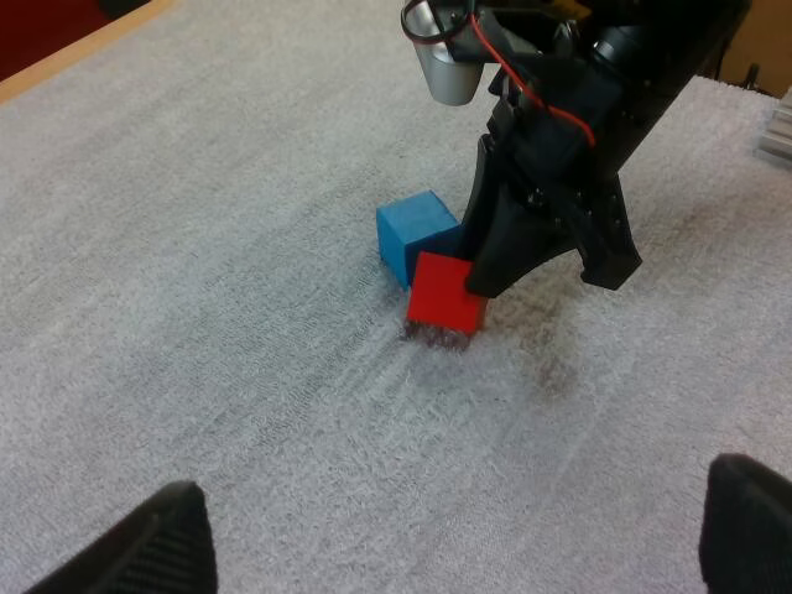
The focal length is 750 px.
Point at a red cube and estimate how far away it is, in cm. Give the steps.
Location: (441, 302)
Endpoints: (414, 286), (486, 302)
Size in pixels = √((486 − 414)² + (302 − 286)²) = 74 px
True size ≈ 4.2 cm
Distance = focal length × true size / size in pixels = 750 × 4.2 / 74 = 42.6 cm
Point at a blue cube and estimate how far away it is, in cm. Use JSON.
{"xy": [413, 225], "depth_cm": 45.1}
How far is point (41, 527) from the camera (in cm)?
36.7
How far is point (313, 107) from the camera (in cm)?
61.8
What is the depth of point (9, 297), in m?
0.477
